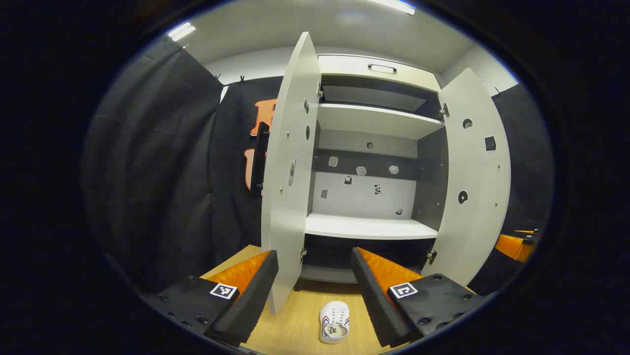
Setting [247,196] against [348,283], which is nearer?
[348,283]

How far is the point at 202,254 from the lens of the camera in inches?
29.51

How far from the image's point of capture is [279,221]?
9.84 inches

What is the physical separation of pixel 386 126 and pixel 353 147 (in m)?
0.202

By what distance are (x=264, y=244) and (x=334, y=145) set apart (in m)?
0.636

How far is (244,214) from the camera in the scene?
35.72 inches

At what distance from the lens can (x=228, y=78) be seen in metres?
0.944

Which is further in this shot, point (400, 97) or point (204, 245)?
point (204, 245)

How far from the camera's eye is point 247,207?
90.7cm

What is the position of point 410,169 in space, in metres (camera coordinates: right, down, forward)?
(0.488, -0.059, 0.703)

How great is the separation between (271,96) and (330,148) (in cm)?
63.3

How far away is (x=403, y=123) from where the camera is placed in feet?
1.755

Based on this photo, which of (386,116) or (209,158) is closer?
(386,116)

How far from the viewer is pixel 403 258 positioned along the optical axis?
55.7 centimetres

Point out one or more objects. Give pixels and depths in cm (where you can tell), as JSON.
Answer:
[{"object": "wooden floor", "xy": [295, 325]}, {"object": "shoe cabinet", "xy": [374, 148], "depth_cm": 72.6}, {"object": "white shoe", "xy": [334, 321]}]

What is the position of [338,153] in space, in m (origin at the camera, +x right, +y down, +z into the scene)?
(0.111, -0.147, 0.741)

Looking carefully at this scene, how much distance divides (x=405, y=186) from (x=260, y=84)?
1242 millimetres

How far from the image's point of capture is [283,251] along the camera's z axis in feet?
0.901
